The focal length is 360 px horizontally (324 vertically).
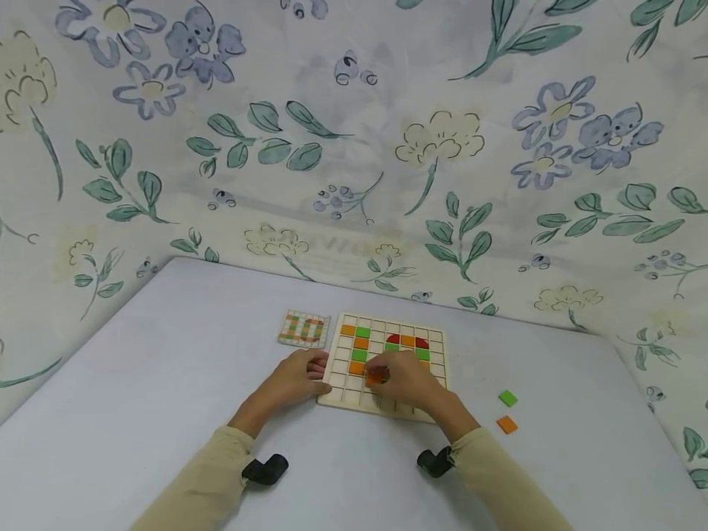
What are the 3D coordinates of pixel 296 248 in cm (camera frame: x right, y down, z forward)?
(-11.6, -3.7, 73.1)

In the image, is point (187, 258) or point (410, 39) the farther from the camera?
point (187, 258)

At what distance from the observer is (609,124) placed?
50.0cm

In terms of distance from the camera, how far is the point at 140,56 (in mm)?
485

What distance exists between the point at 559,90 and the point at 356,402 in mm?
584

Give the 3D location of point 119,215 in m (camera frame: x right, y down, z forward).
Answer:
(-0.383, -0.092, 0.613)

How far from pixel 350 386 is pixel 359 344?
0.302 ft

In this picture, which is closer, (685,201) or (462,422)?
(462,422)

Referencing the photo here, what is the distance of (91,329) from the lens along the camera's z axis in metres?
0.593

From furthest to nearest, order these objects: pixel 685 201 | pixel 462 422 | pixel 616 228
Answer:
pixel 616 228
pixel 685 201
pixel 462 422

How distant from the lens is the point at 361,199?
0.631m

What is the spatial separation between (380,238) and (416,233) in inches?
2.79

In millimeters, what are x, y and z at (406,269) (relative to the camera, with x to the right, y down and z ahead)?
(108, 10, 729)

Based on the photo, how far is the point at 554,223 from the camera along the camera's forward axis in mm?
613

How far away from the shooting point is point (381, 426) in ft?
1.767

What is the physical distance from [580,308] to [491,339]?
208 mm

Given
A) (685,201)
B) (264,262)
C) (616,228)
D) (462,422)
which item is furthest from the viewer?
(264,262)

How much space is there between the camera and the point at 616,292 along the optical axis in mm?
679

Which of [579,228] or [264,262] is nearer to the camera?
[579,228]

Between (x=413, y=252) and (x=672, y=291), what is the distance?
0.473 metres

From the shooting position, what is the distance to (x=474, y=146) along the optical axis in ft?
1.772

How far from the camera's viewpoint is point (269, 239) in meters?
0.724

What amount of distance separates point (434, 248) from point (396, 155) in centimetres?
21.7
